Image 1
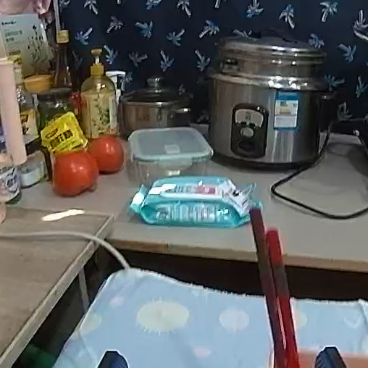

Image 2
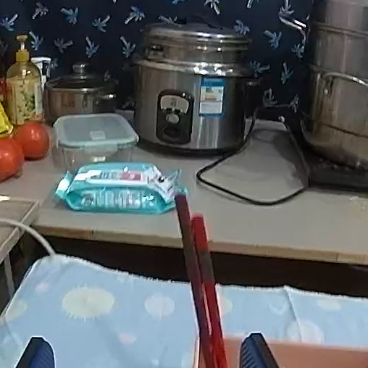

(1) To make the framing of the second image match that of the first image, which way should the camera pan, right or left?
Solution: left
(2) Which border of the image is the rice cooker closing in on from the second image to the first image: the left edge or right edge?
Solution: right edge
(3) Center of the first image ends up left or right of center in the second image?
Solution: left
